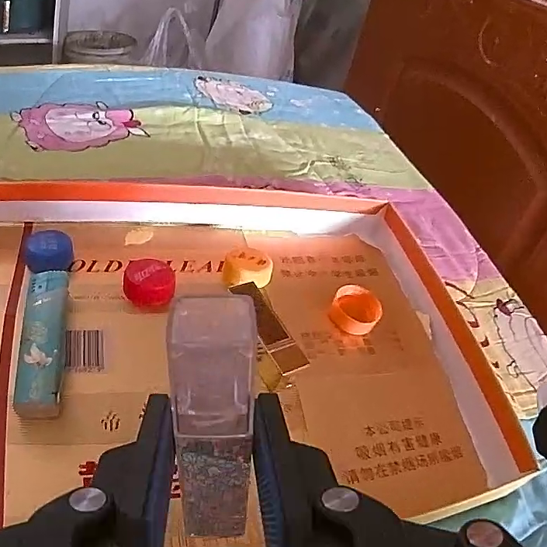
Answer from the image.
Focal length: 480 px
- Would nudging the camera leftward bring the red cap at pixel (x=149, y=283) closer to the middle of the view? Return JSON.
- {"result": "yes"}
- If a spotlight sweeping sideways lit the orange cap at pixel (x=356, y=311) first and then the red cap at pixel (x=149, y=283), which way was it moving, right or left? Return JSON.
- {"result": "left"}
